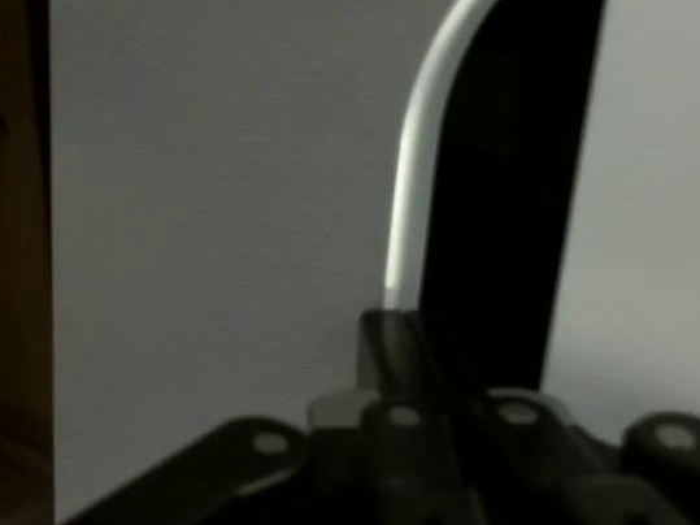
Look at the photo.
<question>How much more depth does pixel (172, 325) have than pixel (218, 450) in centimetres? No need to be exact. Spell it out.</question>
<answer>eight centimetres</answer>
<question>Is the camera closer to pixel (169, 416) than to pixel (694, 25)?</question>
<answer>no</answer>
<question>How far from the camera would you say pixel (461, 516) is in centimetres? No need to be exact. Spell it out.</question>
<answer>ten centimetres</answer>
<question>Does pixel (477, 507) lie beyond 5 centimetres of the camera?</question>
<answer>yes</answer>
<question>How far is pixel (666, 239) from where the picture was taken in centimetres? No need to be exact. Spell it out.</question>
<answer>eighteen centimetres</answer>
